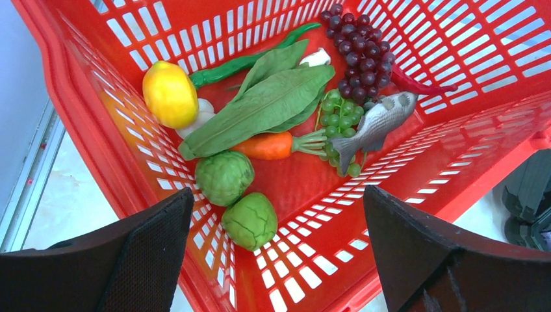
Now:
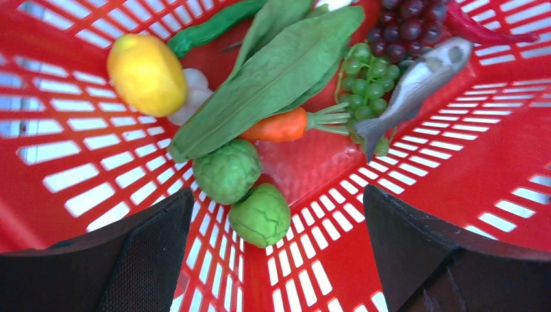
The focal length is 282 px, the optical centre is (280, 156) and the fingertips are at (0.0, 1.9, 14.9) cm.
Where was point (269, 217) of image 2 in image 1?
[259, 215]
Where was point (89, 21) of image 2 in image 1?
[142, 44]
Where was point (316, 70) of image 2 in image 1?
[300, 103]
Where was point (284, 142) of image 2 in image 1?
[273, 161]
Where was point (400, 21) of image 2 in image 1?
[360, 73]
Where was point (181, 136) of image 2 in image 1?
[192, 136]
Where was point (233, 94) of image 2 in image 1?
[236, 110]
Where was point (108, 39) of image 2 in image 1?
[147, 64]
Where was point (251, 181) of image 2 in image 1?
[245, 182]
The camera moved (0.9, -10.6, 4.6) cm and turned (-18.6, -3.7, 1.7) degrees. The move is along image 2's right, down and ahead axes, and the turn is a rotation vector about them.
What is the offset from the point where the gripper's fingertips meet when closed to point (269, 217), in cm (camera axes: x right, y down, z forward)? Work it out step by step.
In image 1: (259, 215)
Lens distortion: small
With the camera's turn undone = (259, 215) rotated by (18.6, 3.7, -1.7) degrees = (278, 123)
Parallax in y = 123 − 217 = -94 px
Pixels from centre = 123 − 156 = -33 px
Depth = (focal length × move down − pixels from centre × move ahead) ÷ parallax = (282 × (-10.6) − (-33) × 4.6) ÷ (-94) = (-2989.2 − (-151.8)) ÷ (-94) = -2837.4 ÷ (-94) = 30.2 cm
Right of the camera = (x − centre x) × depth ÷ focal length = (269 − 280) × 30.2 ÷ 282 = -1.2 cm
Down from the camera = (y − centre y) × depth ÷ focal length = (217 − 156) × 30.2 ÷ 282 = 6.5 cm
From the fingertips = (right, down, depth) − fingertips = (-1.2, 6.5, 30.2) − (0.0, 1.9, 14.9) = (-1.2, 4.6, 15.3) cm
Between the fingers? no
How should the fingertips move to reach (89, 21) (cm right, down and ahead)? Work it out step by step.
In image 1: (142, 44)
Lens distortion: small
With the camera's turn undone = (142, 44) rotated by (18.6, 3.7, -1.7) degrees = (133, -71)
Parallax in y = -71 − 21 = -92 px
Pixels from centre = -71 − 156 = -227 px
Depth = (focal length × move down − pixels from centre × move ahead) ÷ parallax = (282 × (-10.6) − (-227) × 4.6) ÷ (-92) = (-2989.2 − (-1044.2)) ÷ (-92) = -1945 ÷ (-92) = 21.1 cm
Right of the camera ≈ -14.5 cm
Down from the camera ≈ -10.3 cm
From the fingertips = (right, down, depth) − fingertips = (-14.5, -10.3, 21.1) − (0.0, 1.9, 14.9) = (-14.5, -12.2, 6.2) cm
Between the fingers? no
